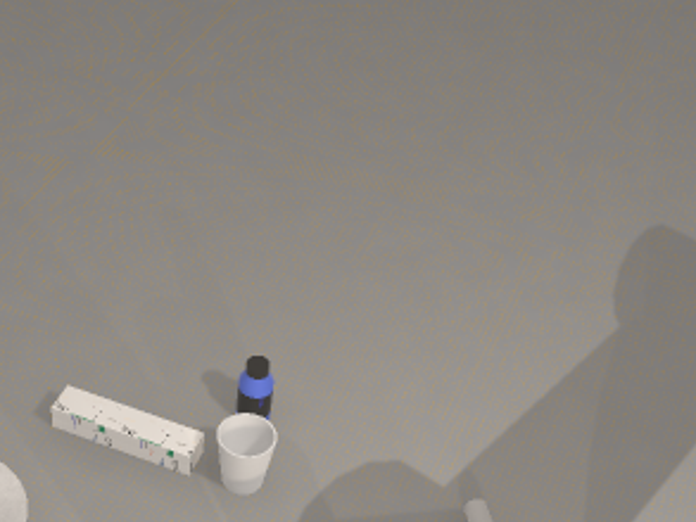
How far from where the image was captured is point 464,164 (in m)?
2.10

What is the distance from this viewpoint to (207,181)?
78.32 inches

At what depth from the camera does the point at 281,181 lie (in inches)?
79.19

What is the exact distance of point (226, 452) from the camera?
1.47 meters

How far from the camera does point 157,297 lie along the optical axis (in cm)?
177.1

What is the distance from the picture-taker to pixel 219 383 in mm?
1660

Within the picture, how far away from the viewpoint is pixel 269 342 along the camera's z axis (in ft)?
5.68
